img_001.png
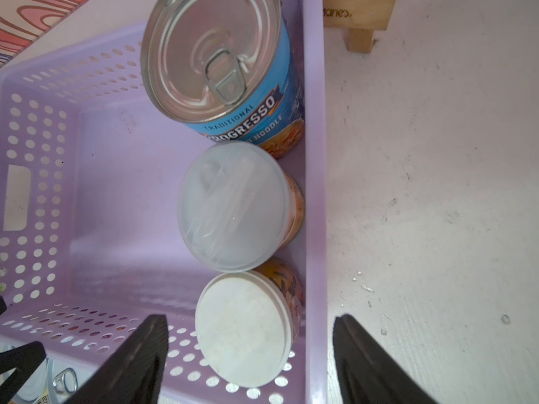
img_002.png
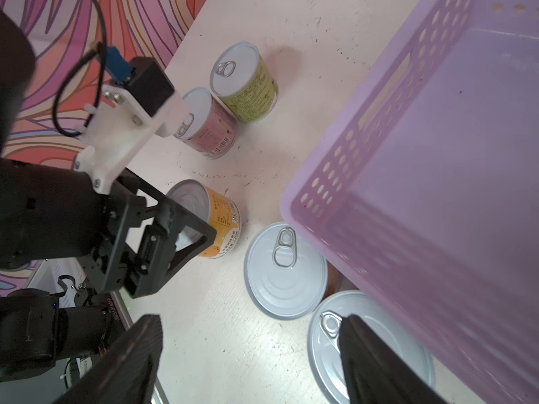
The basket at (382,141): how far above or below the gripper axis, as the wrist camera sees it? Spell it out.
Three centimetres up.
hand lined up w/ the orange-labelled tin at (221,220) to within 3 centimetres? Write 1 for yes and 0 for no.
0
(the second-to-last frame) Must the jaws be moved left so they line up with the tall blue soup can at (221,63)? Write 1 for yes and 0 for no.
1
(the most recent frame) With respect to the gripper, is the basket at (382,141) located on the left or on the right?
Right.
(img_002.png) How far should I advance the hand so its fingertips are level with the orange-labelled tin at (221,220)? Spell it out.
Fifteen centimetres.
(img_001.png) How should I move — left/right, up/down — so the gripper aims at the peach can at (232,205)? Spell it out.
One centimetre left and two centimetres up.
